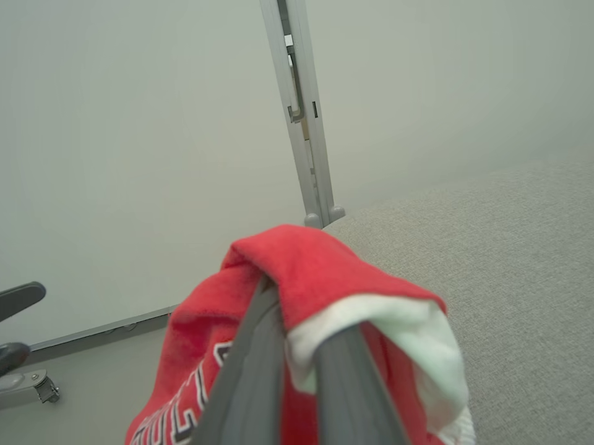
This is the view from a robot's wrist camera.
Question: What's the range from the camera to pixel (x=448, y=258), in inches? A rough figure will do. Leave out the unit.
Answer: 13

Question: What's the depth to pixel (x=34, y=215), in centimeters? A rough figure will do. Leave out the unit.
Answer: 65

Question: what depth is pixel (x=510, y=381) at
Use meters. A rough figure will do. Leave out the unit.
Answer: 0.22

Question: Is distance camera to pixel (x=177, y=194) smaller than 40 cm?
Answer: no

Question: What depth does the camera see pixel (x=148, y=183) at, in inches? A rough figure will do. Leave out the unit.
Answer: 27

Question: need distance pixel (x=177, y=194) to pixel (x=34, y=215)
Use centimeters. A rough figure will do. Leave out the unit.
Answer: 32

